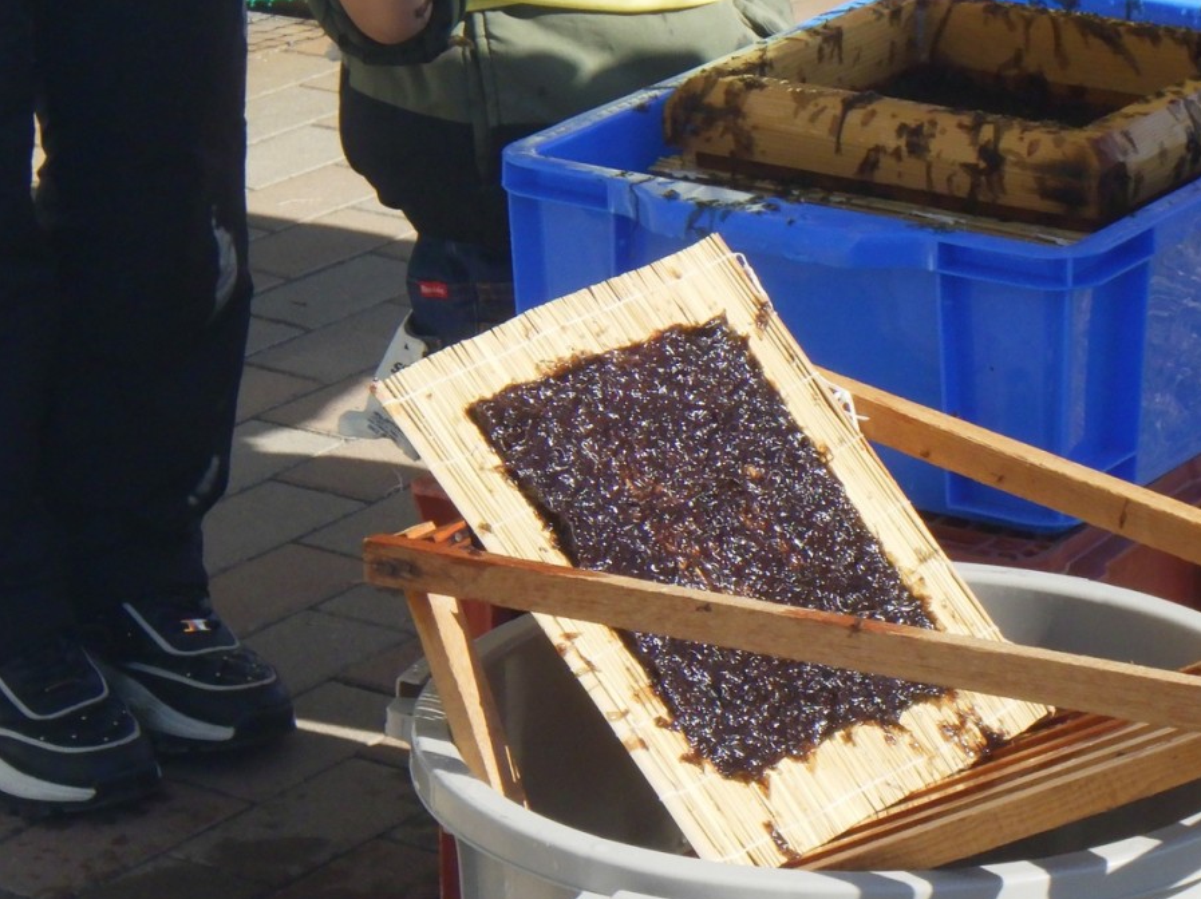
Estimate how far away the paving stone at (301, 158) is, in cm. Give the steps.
Endpoints: (247, 169), (339, 143)
Real span ~ 21.0 cm
Apparent span = sqrt((339 - 247)**2 + (169 - 143)**2) = 96 px
Focal length ~ 2350 px
Distance from the camera = focal length * real span / apparent span = 2350 * 21.0 / 96 = 514.1 cm
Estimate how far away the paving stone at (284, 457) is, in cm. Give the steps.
Endpoints: (240, 430), (342, 446)
Real span ~ 17.3 cm
Apparent span = sqrt((342 - 240)**2 + (446 - 430)**2) = 103 px
Distance from the camera = focal length * real span / apparent span = 2350 * 17.3 / 103 = 394.7 cm
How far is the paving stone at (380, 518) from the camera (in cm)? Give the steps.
Endpoints: (309, 548), (436, 485)
Real span ~ 22.1 cm
Apparent span = sqrt((436 - 309)**2 + (548 - 485)**2) = 142 px
Distance from the camera = focal length * real span / apparent span = 2350 * 22.1 / 142 = 365.7 cm
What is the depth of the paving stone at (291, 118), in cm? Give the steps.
Endpoints: (248, 123), (336, 105)
Real span ~ 20.7 cm
Apparent span = sqrt((336 - 248)**2 + (123 - 105)**2) = 90 px
Distance from the camera = focal length * real span / apparent span = 2350 * 20.7 / 90 = 540.5 cm
